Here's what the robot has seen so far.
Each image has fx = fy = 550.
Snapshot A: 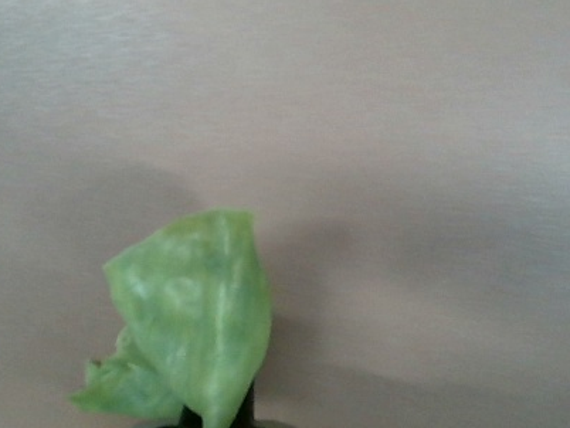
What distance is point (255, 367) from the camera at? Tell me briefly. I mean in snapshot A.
Approximately 5in.
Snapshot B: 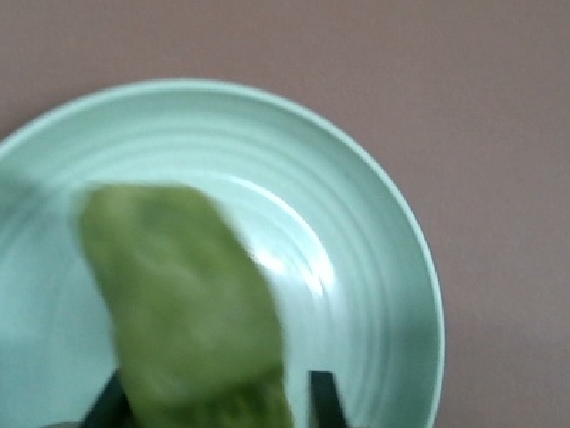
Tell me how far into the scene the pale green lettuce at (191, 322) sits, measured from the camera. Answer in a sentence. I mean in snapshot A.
The camera is 5in from the pale green lettuce at (191, 322).
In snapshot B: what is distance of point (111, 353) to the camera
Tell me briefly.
Maybe 8in.
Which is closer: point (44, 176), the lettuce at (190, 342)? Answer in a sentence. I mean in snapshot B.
Pretty sure it's the lettuce at (190, 342).
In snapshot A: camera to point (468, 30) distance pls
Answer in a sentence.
The depth is 6in.
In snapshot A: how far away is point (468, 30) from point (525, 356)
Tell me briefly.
Around 4in, point to point.
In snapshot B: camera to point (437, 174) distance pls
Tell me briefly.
Around 10in.
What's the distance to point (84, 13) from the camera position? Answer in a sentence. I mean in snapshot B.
It's 8in away.
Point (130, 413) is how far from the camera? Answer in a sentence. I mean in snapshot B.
It's 6in away.
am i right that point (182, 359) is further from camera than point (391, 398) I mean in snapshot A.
Nope.
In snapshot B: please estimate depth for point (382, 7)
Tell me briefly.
Somewhere near 10in.
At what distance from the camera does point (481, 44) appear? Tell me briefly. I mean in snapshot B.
Estimated at 10in.
